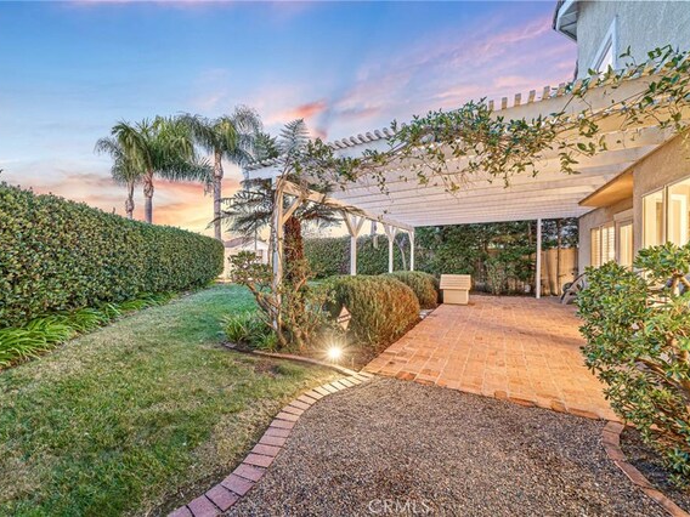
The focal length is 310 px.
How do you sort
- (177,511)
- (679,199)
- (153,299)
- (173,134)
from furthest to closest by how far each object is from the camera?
1. (173,134)
2. (153,299)
3. (679,199)
4. (177,511)

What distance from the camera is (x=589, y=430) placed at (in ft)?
8.95

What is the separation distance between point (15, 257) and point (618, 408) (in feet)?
20.3

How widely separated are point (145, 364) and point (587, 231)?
40.0ft

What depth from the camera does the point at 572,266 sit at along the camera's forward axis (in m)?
12.2

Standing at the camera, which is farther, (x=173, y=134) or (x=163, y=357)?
(x=173, y=134)

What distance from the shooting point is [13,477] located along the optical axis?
1.87 m

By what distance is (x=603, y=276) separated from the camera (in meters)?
2.44

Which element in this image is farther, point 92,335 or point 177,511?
point 92,335

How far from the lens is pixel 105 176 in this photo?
46.6 ft

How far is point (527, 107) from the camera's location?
3.89 meters

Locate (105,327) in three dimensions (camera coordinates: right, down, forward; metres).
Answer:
(-3.92, 1.12, 4.86)

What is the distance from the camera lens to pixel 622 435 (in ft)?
8.74

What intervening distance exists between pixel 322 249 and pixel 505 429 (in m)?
13.9

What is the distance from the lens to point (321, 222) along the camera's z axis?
6.26 metres

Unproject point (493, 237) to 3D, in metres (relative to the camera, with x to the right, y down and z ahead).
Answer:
(6.01, -0.86, 12.95)

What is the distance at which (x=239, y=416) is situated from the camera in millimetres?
2727

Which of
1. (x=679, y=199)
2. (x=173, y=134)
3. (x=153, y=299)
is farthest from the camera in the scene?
(x=173, y=134)

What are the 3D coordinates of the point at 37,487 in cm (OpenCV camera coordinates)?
(-189, 140, 181)

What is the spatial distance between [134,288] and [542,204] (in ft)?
34.3

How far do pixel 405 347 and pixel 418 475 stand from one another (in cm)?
296

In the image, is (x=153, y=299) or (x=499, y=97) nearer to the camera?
(x=499, y=97)

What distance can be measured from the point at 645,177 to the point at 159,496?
7.20 meters
